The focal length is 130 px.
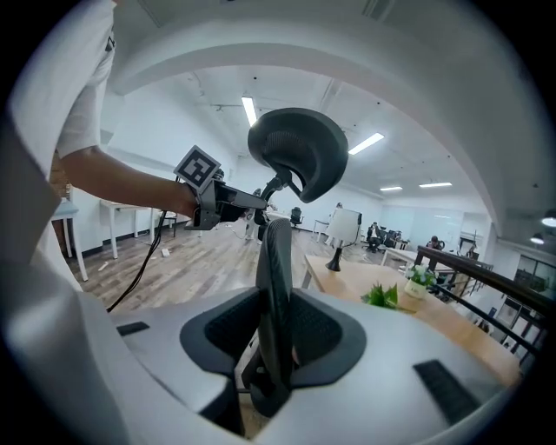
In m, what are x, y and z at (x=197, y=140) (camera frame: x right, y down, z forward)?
(-2.018, -2.072, 2.662)

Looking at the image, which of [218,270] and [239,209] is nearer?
[239,209]

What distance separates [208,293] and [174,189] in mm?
1393

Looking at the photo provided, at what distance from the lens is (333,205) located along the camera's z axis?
5.595 metres

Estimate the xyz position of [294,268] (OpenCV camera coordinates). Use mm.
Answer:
(286, 805, 2228)

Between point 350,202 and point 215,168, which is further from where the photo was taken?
point 350,202

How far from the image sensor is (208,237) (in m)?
2.691

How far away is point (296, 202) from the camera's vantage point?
5.738 metres

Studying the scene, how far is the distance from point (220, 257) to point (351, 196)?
18.924 ft

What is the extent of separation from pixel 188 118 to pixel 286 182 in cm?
341.3

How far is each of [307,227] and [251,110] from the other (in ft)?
15.925

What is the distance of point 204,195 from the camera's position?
19.9cm

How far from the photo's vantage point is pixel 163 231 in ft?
7.510

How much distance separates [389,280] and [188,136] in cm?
398.1

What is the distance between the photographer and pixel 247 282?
5.056 ft

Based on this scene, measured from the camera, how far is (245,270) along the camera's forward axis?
181.1 cm

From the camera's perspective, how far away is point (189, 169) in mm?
181

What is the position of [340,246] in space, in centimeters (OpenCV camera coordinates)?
(36.6, 13.8, 70.9)

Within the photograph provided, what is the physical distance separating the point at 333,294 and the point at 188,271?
1675 millimetres

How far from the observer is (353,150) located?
2.621 meters

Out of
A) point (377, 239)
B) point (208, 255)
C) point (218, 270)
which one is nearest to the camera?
point (218, 270)

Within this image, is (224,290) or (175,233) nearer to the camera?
(224,290)

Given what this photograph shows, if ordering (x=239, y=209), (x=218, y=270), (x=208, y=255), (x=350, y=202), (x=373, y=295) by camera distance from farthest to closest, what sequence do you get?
(x=350, y=202) > (x=208, y=255) > (x=218, y=270) > (x=373, y=295) > (x=239, y=209)
